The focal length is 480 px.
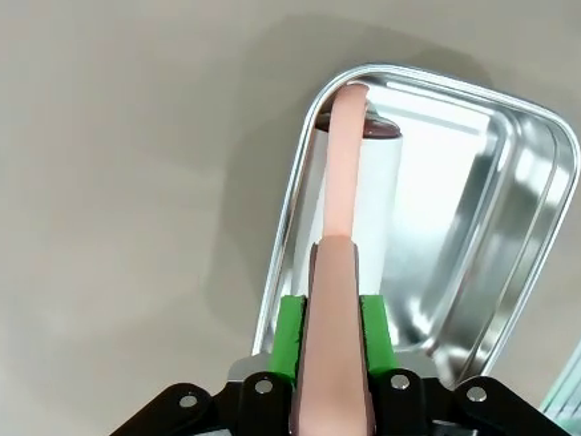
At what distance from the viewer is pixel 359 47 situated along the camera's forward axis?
0.721 ft

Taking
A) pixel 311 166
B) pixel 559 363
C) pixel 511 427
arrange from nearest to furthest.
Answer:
pixel 511 427 → pixel 311 166 → pixel 559 363

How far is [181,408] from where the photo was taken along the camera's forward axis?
0.321ft

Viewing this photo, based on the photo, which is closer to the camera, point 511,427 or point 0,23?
point 511,427

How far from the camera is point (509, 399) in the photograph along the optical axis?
0.09 m

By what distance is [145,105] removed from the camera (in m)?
0.23

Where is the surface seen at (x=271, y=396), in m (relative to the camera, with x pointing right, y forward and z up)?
(-0.005, 0.102, -0.040)

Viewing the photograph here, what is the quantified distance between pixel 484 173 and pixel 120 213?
0.652 ft

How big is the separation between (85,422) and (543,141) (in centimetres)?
35.6

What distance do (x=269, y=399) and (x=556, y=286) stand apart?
10.19 inches

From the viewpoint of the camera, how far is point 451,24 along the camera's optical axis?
0.706 ft

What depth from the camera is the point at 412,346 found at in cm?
29.2

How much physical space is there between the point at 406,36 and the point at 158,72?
0.398 feet

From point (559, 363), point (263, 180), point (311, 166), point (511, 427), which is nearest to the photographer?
point (511, 427)

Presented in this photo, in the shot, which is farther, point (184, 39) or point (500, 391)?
point (184, 39)

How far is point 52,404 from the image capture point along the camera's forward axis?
0.32m

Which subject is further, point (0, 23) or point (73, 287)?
point (73, 287)

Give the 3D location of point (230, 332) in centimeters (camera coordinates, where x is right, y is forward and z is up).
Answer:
(-3.7, 28.8, -7.0)

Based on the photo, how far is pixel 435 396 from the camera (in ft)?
0.34

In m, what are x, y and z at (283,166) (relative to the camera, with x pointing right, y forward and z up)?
(-0.004, 0.245, 0.026)

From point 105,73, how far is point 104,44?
1.5 cm

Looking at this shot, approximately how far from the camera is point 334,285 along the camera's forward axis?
5.41 inches

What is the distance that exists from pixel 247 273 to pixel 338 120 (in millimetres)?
132
